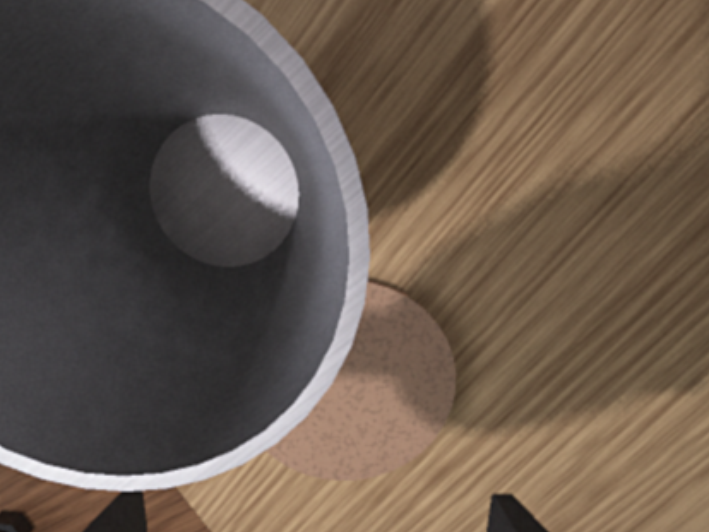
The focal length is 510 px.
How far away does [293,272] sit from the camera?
0.450 ft

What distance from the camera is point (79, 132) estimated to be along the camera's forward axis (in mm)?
124

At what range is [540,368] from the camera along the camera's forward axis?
205mm

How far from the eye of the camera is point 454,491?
8.49 inches

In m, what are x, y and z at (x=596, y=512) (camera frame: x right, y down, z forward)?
(0.106, 0.109, 0.222)

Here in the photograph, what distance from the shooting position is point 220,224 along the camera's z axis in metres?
0.180

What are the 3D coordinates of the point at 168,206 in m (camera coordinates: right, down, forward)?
(-0.066, -0.021, 0.178)

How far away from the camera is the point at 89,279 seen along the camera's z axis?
5.08 inches

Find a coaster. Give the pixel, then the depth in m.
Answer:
(377, 396), 0.199 m

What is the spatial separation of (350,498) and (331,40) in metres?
0.180

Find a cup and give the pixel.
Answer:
[86,209]

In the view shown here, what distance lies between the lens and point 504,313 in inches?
7.82

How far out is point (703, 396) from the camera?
0.212m
